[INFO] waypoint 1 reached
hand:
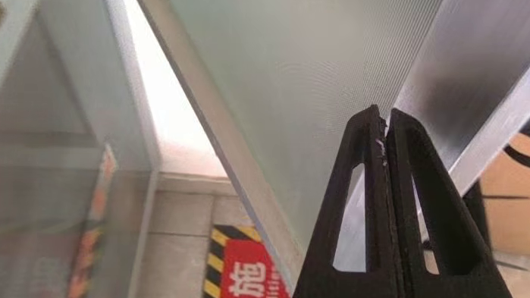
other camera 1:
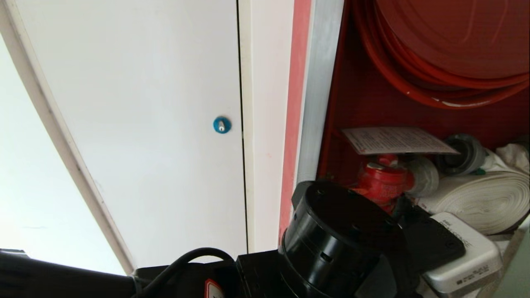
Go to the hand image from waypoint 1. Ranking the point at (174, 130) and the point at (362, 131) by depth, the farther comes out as the point at (174, 130).
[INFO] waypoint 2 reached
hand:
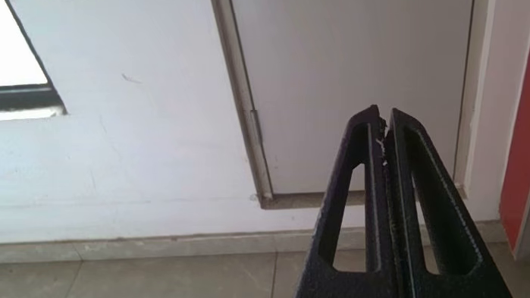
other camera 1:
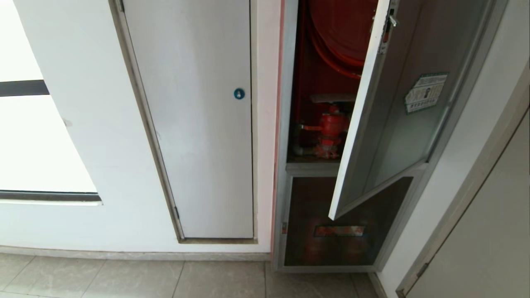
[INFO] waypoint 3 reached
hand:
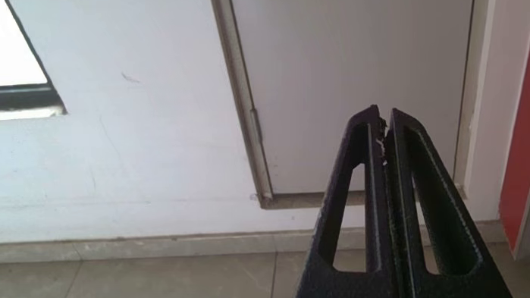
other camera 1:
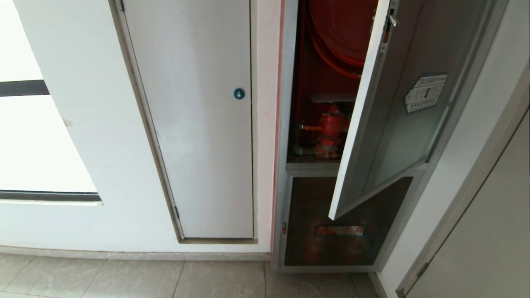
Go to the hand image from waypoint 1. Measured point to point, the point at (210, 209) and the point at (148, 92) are 397 mm apart.
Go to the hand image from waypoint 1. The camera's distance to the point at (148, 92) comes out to 976 mm.
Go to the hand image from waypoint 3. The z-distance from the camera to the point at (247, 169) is 1311 mm.
